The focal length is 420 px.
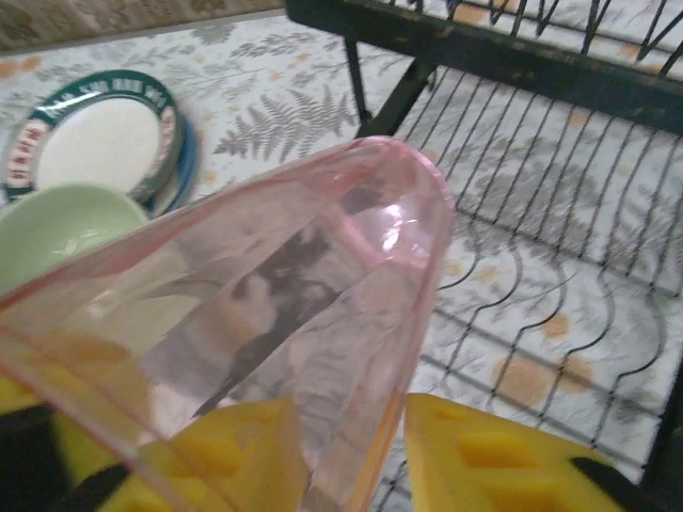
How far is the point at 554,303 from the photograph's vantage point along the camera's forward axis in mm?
341

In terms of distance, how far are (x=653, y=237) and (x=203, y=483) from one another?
0.406 meters

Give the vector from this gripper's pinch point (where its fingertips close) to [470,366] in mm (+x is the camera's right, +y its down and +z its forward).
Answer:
(99, 53, 240)

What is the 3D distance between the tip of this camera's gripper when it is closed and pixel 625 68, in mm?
127

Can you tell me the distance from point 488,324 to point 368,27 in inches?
10.22

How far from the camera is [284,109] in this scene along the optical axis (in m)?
0.462

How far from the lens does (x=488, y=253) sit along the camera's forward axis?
14.39 inches

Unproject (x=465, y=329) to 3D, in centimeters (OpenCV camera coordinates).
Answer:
(10.0, 6.1, 34.5)

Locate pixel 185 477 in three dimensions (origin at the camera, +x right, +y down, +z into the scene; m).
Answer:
(-0.023, 0.032, 0.060)

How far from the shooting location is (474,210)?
0.383 m

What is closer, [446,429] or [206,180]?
[446,429]

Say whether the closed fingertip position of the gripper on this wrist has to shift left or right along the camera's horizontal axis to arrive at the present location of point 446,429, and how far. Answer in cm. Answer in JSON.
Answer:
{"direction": "right", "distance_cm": 1.7}

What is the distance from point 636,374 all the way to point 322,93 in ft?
1.297

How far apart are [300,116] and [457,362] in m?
0.300

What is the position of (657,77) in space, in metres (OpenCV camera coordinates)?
(0.091, -0.052, 0.120)

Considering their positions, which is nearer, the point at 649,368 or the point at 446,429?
the point at 446,429

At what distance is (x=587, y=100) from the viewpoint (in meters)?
0.136

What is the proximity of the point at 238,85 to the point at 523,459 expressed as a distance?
504 mm

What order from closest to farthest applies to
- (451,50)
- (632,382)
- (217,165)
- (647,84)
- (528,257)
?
(647,84) → (451,50) → (632,382) → (528,257) → (217,165)

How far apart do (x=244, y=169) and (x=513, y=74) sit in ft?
1.122

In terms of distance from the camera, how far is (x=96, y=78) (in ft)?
1.546

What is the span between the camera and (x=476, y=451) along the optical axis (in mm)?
72

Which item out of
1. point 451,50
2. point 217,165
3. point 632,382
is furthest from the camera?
point 217,165

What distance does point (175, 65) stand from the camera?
20.34 inches

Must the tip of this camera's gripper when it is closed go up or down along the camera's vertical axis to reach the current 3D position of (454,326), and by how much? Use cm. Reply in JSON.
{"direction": "down", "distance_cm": 2.4}

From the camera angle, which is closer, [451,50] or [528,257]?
[451,50]

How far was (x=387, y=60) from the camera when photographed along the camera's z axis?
466 millimetres
